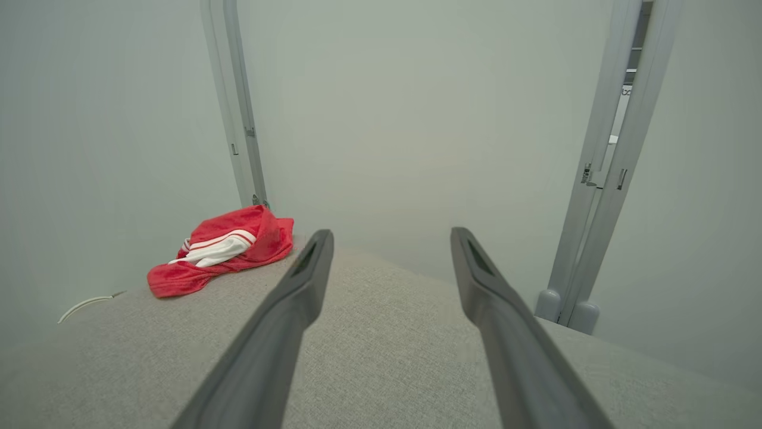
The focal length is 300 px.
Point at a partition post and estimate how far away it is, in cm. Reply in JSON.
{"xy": [238, 118], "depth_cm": 94.8}
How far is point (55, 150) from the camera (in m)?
0.62
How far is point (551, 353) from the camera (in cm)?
6.2
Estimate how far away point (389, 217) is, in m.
0.79
